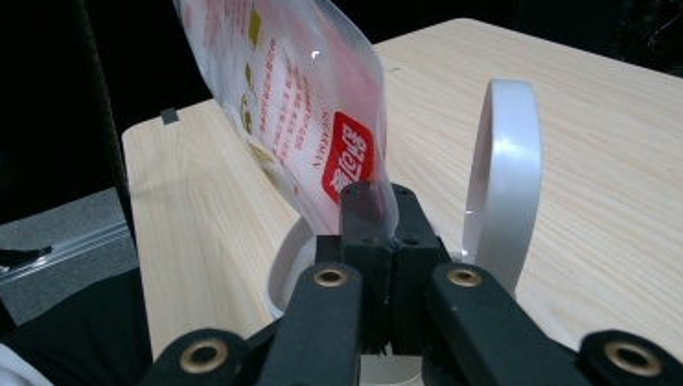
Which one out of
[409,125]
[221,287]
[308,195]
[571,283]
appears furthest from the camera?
[409,125]

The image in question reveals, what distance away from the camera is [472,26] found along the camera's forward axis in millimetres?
663

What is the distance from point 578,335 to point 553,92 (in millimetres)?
316

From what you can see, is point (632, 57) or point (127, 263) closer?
point (127, 263)

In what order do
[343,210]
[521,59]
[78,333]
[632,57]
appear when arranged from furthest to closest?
[632,57], [521,59], [78,333], [343,210]

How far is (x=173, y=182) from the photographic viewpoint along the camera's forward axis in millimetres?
430

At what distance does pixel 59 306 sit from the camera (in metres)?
0.408

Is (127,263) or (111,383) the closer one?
(111,383)

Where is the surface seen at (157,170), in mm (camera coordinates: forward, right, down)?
(455, -211, -26)

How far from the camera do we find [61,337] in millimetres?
362

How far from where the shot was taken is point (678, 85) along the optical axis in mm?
439

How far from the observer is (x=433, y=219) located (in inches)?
13.12

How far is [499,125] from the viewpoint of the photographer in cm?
10.6

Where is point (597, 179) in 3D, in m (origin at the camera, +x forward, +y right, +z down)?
(0.343, 0.219, -0.012)

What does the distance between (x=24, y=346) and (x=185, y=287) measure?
177 mm

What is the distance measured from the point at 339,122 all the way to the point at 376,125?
0.013 meters

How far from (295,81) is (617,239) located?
286 millimetres

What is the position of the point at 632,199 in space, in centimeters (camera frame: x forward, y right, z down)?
(32.0, 23.3, 0.5)

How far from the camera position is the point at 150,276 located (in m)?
0.328

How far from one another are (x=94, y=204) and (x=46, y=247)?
0.717 feet

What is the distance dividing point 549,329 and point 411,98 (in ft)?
1.072

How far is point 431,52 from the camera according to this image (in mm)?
602
